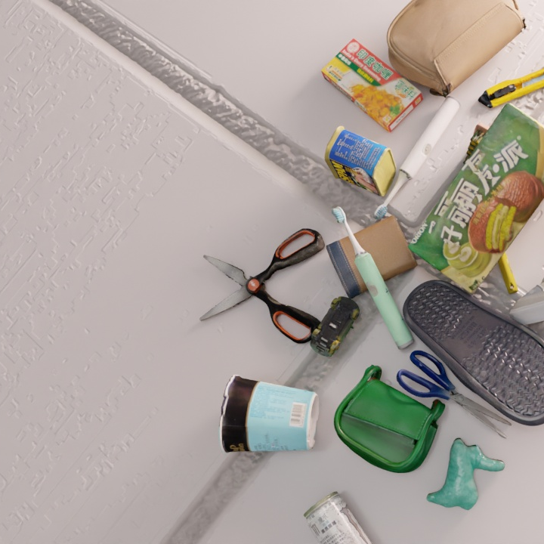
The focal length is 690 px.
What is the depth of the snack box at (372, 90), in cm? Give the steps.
Opposite edges: (336, 54), (408, 114)
Real size ≈ 14.8 cm
Size in the image = √((408 − 336)² + (114 − 54)²) = 94 px
Depth = focal length × real size / size in the image = 690 × 14.8 / 94 = 108.6 cm
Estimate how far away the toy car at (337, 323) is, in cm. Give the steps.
Opposite edges: (351, 298), (318, 353)
Real size ≈ 9.2 cm
Size in the image = √((351 − 318)² + (353 − 298)²) = 64 px
Depth = focal length × real size / size in the image = 690 × 9.2 / 64 = 99.2 cm
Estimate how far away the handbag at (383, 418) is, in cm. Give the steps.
Opposite edges: (342, 399), (430, 448)
Real size ≈ 13.7 cm
Size in the image = √((430 − 342)² + (448 − 399)²) = 101 px
Depth = focal length × real size / size in the image = 690 × 13.7 / 101 = 93.6 cm
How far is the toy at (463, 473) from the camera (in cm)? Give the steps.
Opposite edges: (476, 445), (446, 507)
Real size ≈ 9.2 cm
Size in the image = √((476 − 446)² + (507 − 445)²) = 69 px
Depth = focal length × real size / size in the image = 690 × 9.2 / 69 = 92.0 cm
